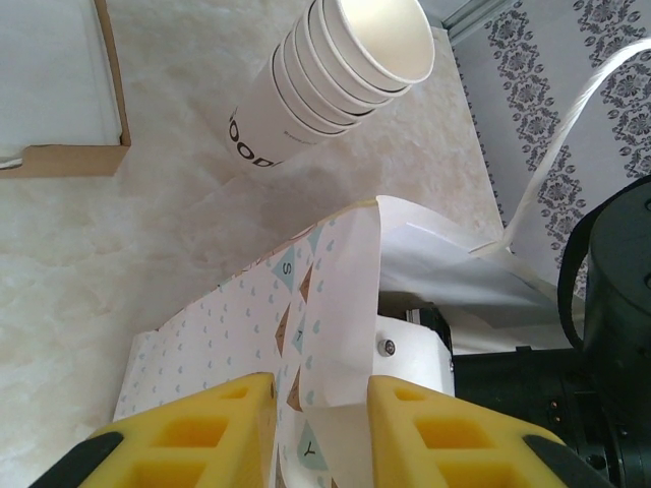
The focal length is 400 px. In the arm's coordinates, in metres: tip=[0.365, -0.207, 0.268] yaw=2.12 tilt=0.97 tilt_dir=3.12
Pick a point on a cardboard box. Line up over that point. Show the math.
Cardboard box: at (62, 90)
Spot straight below the gripper: (101, 380)
Error right in the image ≈ -0.062 m
Error up in the image ≈ 0.184 m
Image right, in the arm's axes = (cos(yaw), sin(yaw)) = (cos(2.12), sin(2.12)) = (-0.522, 0.853)
Image up, in the arm's axes = (-sin(yaw), cos(yaw)) = (-0.853, -0.522)
Move = error right × image right + error up × image up = -0.062 × (-0.522, 0.853) + 0.184 × (-0.853, -0.522) = (-0.125, -0.149) m
New position = tip + move = (0.365, -0.207) + (-0.125, -0.149) = (0.240, -0.356) m
Distance to move = √((-0.125)² + (-0.149)²) = 0.194 m
Lined up already (within 0.02 m)? 0.194 ≥ 0.02, so no
